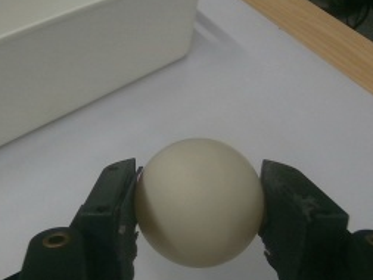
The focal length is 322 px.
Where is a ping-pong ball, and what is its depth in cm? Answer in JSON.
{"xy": [196, 204], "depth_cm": 8.9}
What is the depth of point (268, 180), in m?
0.096
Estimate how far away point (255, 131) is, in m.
0.283
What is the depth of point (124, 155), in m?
0.265
